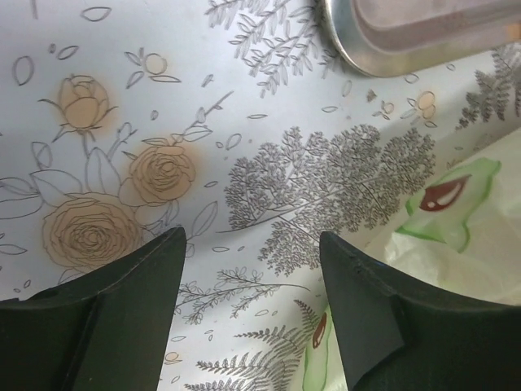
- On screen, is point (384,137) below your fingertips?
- No.
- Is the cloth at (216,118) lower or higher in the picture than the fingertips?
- Higher.
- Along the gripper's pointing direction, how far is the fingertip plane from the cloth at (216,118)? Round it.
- 3 centimeters.
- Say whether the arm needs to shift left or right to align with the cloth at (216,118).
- Left.
